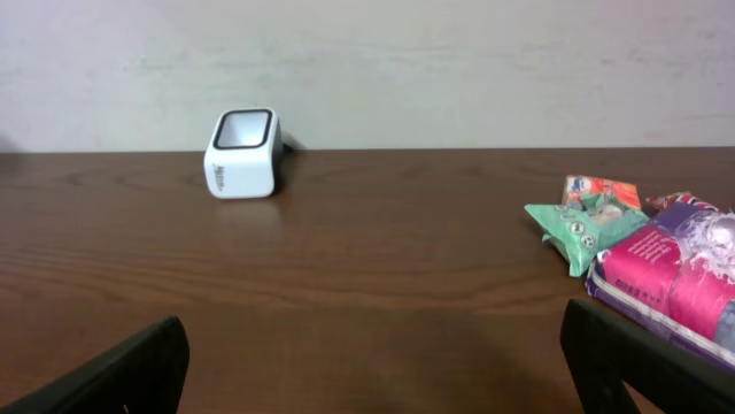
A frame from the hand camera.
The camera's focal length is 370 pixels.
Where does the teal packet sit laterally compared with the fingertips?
Right: 199 millimetres.
